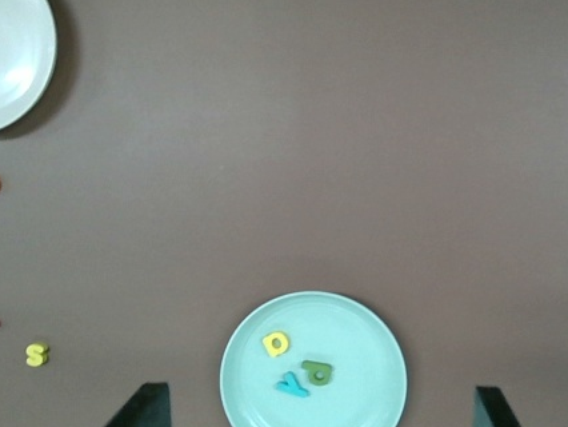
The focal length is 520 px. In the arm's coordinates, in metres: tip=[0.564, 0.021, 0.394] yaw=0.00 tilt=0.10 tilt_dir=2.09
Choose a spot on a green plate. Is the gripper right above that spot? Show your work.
Green plate: at (346, 423)
Going straight down, the gripper lands at: (366, 255)
Error right in the image ≈ -0.025 m
Error up in the image ≈ -0.184 m
Image right, in the arm's axes = (cos(yaw), sin(yaw)) = (cos(0.00), sin(0.00)) = (1.000, 0.000)
Image up, in the arm's axes = (-sin(yaw), cos(yaw)) = (0.000, 1.000)
Move = error right * image right + error up * image up = -0.025 * (1.000, 0.000) + (-0.184) * (0.000, 1.000) = (-0.025, -0.184) m
Target = tip + move = (0.564, 0.021) + (-0.025, -0.184) = (0.539, -0.163) m
Length of the move = sqrt((-0.025)^2 + (-0.184)^2) = 0.186 m
Lined up (within 0.02 m)? 0.186 >= 0.02, so no
